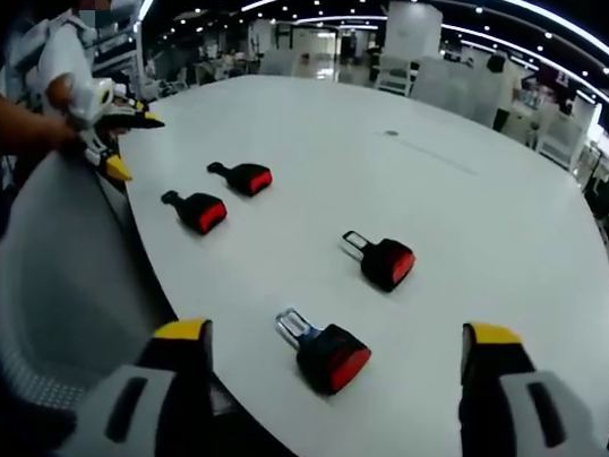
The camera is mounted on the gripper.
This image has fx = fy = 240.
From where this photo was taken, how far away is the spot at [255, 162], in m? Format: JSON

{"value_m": 0.454}

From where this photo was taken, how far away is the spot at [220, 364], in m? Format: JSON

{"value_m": 0.186}

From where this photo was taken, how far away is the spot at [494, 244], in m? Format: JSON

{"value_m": 0.281}

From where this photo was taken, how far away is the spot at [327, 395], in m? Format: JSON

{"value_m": 0.167}

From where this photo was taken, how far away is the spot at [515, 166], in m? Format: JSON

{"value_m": 0.495}

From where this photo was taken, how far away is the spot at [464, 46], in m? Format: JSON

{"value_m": 3.261}

